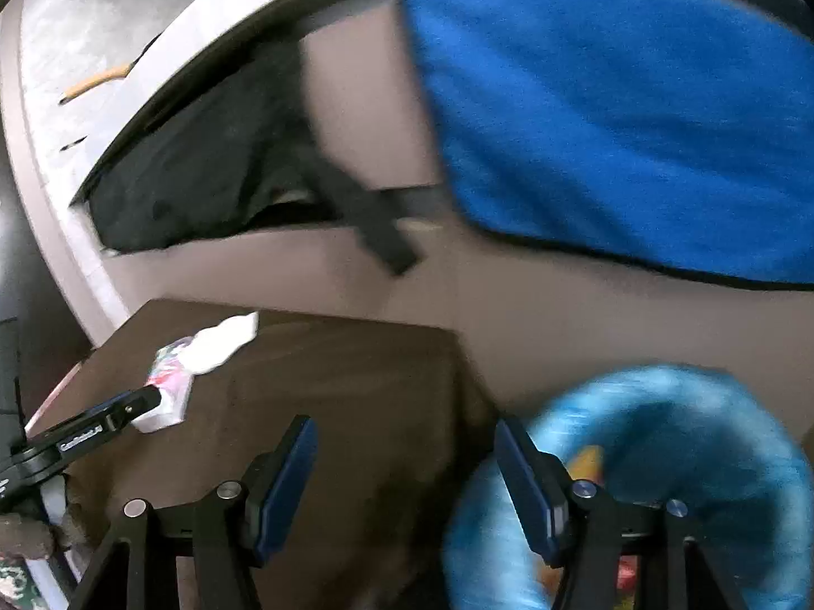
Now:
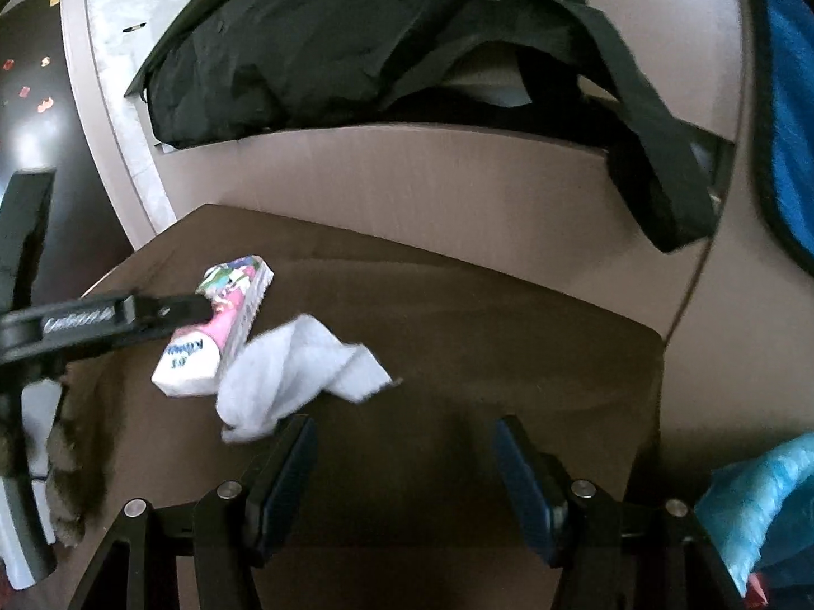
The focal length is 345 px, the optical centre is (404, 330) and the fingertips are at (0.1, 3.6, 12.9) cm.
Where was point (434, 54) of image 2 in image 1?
[260, 187]
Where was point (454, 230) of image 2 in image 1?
[309, 295]
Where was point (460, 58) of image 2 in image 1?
[273, 188]
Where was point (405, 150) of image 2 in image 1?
[265, 247]
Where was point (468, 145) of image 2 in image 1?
[296, 237]
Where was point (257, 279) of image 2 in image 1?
[191, 350]
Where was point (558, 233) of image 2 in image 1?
[361, 282]
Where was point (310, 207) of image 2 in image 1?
[221, 294]
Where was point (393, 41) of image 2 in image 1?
[238, 181]
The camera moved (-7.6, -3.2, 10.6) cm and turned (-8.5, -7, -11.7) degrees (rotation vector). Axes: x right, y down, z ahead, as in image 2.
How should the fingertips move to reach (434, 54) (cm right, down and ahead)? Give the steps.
In image 1: (260, 187)
Lens distortion: too large to triangulate
Estimated depth: about 14.0 cm
Right of the camera: about 1.6 cm
Down from the camera: about -14.8 cm
Offset = (right, down, depth) - fingertips = (1.6, -14.8, 14.0) - (0.1, 3.6, 12.9) = (1.5, -18.4, 1.1) cm
Between the fingers? no
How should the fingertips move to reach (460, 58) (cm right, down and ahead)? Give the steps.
In image 1: (273, 188)
Lens distortion: too large to triangulate
Estimated depth: about 13.4 cm
Right of the camera: about 2.9 cm
Down from the camera: about -14.0 cm
Offset = (right, down, depth) - fingertips = (2.9, -14.0, 13.4) - (0.1, 3.6, 12.9) = (2.8, -17.6, 0.5) cm
Between the fingers? no
